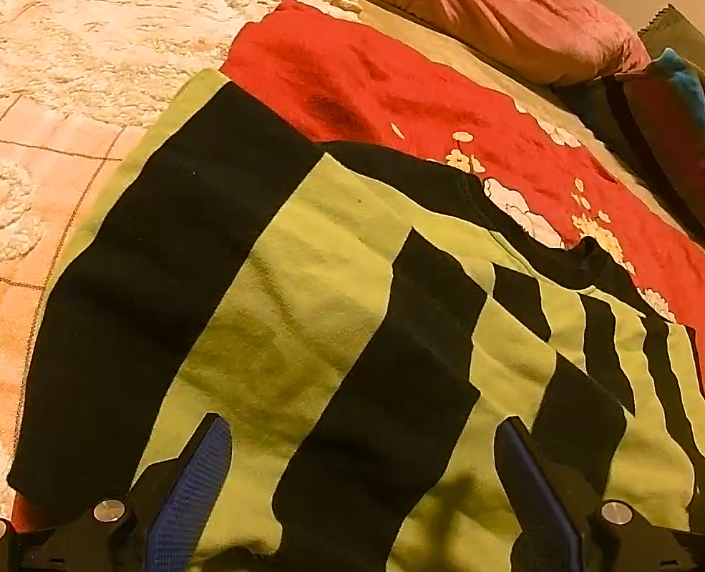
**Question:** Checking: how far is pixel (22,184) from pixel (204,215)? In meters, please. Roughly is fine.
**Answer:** roughly 0.11 meters

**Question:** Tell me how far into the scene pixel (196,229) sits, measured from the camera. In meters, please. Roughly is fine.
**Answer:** roughly 0.13 meters

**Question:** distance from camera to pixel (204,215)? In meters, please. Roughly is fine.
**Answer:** roughly 0.13 meters

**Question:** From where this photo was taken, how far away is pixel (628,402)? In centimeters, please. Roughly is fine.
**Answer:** roughly 24 centimeters

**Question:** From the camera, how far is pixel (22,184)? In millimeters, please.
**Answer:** roughly 156 millimeters

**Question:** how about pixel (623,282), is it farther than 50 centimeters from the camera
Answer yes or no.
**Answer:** no

